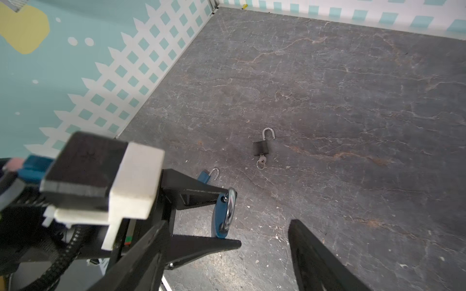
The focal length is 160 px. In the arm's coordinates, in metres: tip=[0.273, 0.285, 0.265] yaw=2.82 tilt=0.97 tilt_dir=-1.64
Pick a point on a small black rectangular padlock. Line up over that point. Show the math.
Small black rectangular padlock: at (260, 147)
Going straight down, the gripper lands at: (274, 227)
Error right in the picture: about -0.010 m
Error up in the picture: about 0.150 m
Picture right, in the arm's axes = (cos(yaw), sin(yaw)) = (cos(2.82), sin(2.82)) = (-0.949, 0.316)
Picture up, in the arm's axes = (-sin(yaw), cos(yaw)) = (-0.316, -0.949)
Move = error right * picture right + error up * picture up = -0.010 * (-0.949, 0.316) + 0.150 * (-0.316, -0.949) = (-0.038, -0.146) m
New position = tip + move = (0.273, 0.285) + (-0.038, -0.146) = (0.235, 0.139) m
Length of the move = sqrt((-0.038)^2 + (-0.146)^2) = 0.151 m
Lined up already (within 0.02 m)? 0.151 >= 0.02, so no
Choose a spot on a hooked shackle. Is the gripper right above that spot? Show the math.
Hooked shackle: at (217, 169)
Going straight down, the gripper lands at: (274, 227)
Error right in the picture: about -0.118 m
Error up in the picture: about 0.117 m
Picture right, in the arm's axes = (cos(yaw), sin(yaw)) = (cos(2.82), sin(2.82)) = (-0.949, 0.316)
Picture up, in the arm's axes = (-sin(yaw), cos(yaw)) = (-0.316, -0.949)
Move = error right * picture right + error up * picture up = -0.118 * (-0.949, 0.316) + 0.117 * (-0.316, -0.949) = (0.075, -0.148) m
New position = tip + move = (0.273, 0.285) + (0.075, -0.148) = (0.348, 0.137) m
Length of the move = sqrt(0.075^2 + (-0.148)^2) = 0.166 m
Lined up (within 0.02 m)? 0.166 >= 0.02, so no
